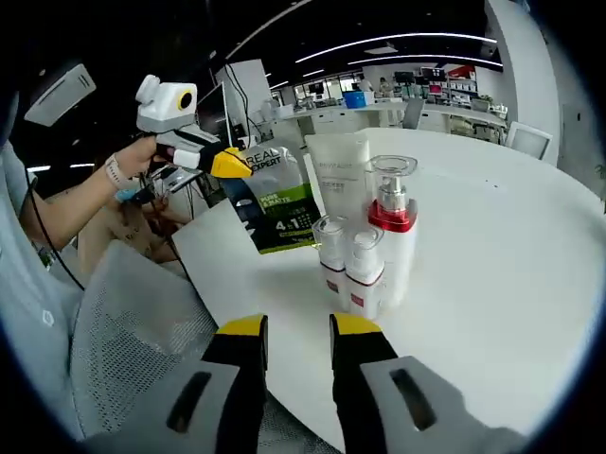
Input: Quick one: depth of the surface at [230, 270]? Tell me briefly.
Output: The surface at [230, 270] sits about 0.327 m away.
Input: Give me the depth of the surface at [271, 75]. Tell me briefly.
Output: Maybe 4.507 m.
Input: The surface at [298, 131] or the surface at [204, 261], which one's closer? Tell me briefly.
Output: It's the surface at [204, 261].
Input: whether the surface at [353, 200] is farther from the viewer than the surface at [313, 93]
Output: no
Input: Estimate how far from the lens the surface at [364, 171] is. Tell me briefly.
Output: 0.145 m or so.
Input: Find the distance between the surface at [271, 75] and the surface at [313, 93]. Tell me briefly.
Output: Just about 1.387 m.
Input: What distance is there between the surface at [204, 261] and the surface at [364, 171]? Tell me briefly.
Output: 0.347 m or so.
